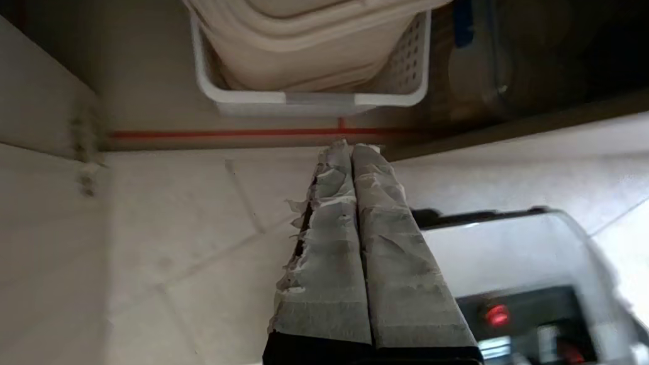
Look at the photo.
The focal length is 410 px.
From this vantage point, how far off is the spot at (x=392, y=223)? (Unit: meters) Answer: about 0.095 meters
I want to know how far the spot at (x=516, y=68) is from the camera. (Unit: meters) Answer: about 0.490 meters
I want to know how far the spot at (x=129, y=53) is from the camera. (Unit: meters) Answer: about 0.568 meters
Depth of the spot at (x=164, y=264) from the viewer? (Unit: meters) Answer: about 0.649 meters
Find the distance between the spot at (x=119, y=318) and the camera. (Unit: meters) Answer: about 0.629 meters
